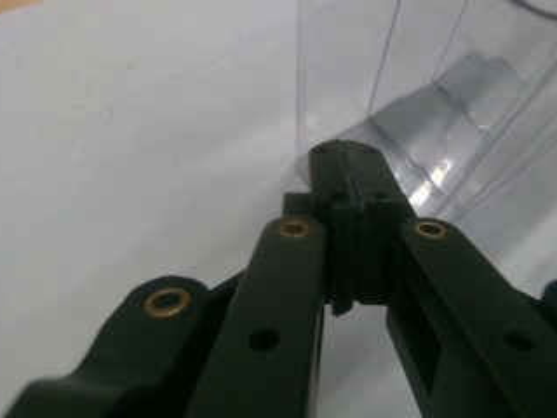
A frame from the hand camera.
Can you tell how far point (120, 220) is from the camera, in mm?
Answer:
~146 mm.
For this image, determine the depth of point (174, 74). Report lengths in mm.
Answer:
~181 mm.
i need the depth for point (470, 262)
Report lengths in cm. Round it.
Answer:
~7 cm.
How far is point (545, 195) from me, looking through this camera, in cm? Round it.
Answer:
~14 cm.
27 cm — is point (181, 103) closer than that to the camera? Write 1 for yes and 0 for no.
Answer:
1
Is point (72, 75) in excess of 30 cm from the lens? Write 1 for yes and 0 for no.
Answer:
0
